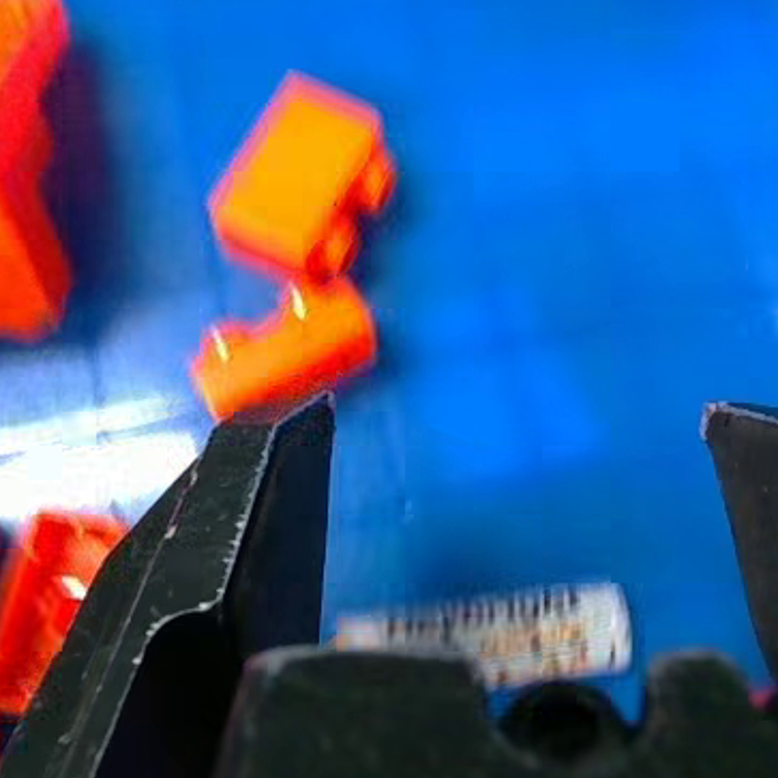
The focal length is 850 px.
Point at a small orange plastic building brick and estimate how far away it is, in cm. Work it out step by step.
Location: (266, 367)
Edge pixels: (200, 391), (367, 307)
Size in the image = √((367 - 200)² + (391 - 307)²) = 187 px
Actual size ≈ 3.0 cm
Distance = focal length · actual size / size in the image = 850 · 3.0 / 187 = 13.6 cm
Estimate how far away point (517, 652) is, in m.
0.131
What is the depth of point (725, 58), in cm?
17.9
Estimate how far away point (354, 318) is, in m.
0.139
